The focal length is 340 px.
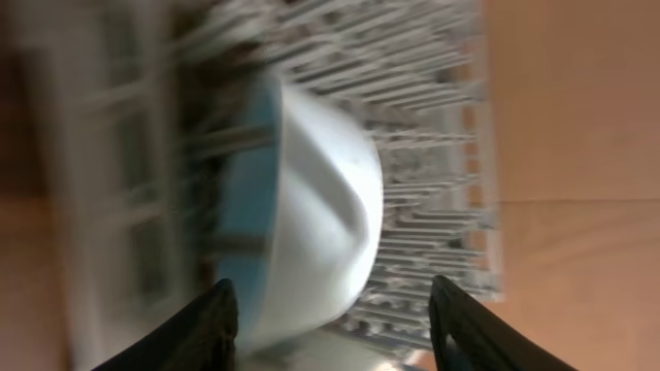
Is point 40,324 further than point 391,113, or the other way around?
point 391,113

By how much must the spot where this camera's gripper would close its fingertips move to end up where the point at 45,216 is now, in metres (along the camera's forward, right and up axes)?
(0.065, -0.136, 0.019)

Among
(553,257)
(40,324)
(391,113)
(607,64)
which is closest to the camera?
(40,324)

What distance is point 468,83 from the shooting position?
1.619ft

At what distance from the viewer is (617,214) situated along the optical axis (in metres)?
0.474

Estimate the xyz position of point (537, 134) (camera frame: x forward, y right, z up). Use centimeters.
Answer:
(52.0, 33.0, 7.7)

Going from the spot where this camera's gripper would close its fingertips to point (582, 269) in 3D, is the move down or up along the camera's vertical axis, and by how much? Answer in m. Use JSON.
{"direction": "down", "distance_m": 0.095}

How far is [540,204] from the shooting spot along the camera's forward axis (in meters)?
0.527

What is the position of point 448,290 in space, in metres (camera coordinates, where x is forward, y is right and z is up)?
(0.083, 0.030, -0.026)

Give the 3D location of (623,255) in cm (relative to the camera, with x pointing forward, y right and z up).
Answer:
(47.3, 42.3, -10.2)

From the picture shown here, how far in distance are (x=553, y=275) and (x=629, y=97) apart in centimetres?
28.0

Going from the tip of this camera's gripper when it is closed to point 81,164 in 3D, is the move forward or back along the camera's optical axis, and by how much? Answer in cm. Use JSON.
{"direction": "forward", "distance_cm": 7.5}

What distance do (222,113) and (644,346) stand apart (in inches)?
25.04

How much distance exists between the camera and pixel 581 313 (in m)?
0.509

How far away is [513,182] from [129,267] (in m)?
0.554

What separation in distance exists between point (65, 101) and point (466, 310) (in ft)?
0.652

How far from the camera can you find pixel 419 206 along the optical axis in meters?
0.475

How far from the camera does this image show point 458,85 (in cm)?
49.8

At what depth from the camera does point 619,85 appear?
1.508ft

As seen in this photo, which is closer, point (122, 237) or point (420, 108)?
point (122, 237)

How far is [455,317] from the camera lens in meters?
0.076

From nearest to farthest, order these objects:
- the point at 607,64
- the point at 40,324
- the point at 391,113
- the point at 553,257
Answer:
the point at 40,324
the point at 391,113
the point at 607,64
the point at 553,257

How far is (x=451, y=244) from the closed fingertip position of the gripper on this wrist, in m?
0.466

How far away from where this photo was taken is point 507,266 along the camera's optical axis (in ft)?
1.847

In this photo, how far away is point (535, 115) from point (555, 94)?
3.9 cm

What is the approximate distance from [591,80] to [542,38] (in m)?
0.093

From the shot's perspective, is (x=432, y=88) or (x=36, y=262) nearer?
(x=36, y=262)
